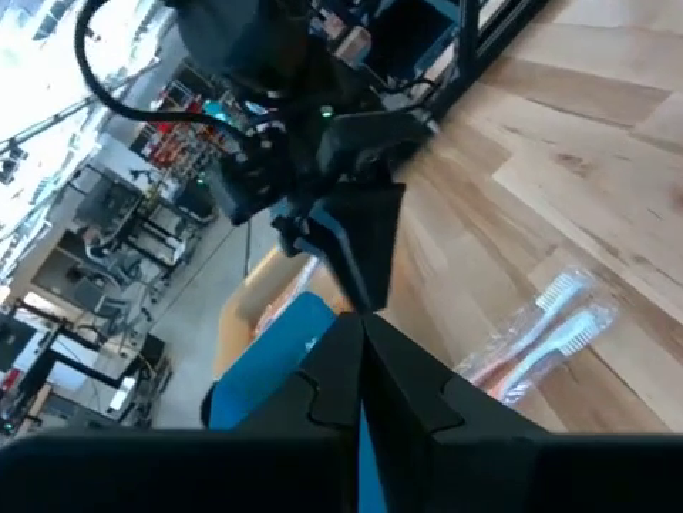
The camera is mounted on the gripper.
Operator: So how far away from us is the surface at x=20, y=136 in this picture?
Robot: 14.5 feet.
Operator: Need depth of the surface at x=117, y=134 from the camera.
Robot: 17.3 feet.
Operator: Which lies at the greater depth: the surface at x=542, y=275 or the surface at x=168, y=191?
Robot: The surface at x=168, y=191.
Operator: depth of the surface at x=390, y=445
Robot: 0.3 feet.
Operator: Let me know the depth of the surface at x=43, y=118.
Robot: 15.1 feet.
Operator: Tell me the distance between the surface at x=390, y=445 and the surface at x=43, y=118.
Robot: 18.6 feet.
